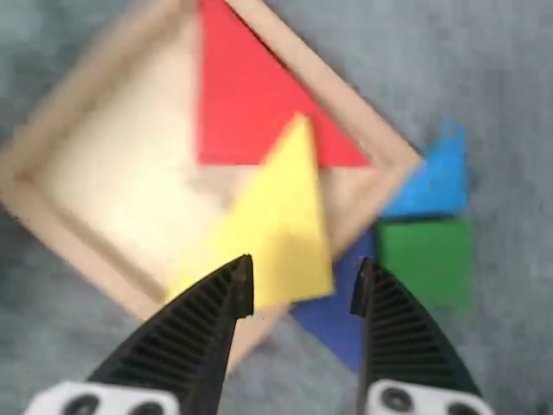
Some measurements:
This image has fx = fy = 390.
[request] Q: distance between the spot at pixel (58, 369) and the spot at pixel (418, 313), in centimeters?
[reply] I get 14.5 cm.
[request] What's the spatial distance between the spot at pixel (459, 299) and the spot at pixel (40, 295), in centimeters?
[reply] Around 17.0 cm.
[request] What depth does the camera see the spot at pixel (80, 169) at, in centimeters?
[reply] It's about 15.6 cm away.
[request] Compute the depth of the spot at pixel (162, 79) in camera coordinates. In centimeters, please.
[reply] 15.5 cm or so.
[request] What's the range from the camera to the spot at pixel (58, 369), in centimeters?
[reply] Around 16.1 cm.
[request] How far off is the spot at pixel (80, 169) from the spot at pixel (255, 202), in centimeters?
[reply] I get 7.0 cm.
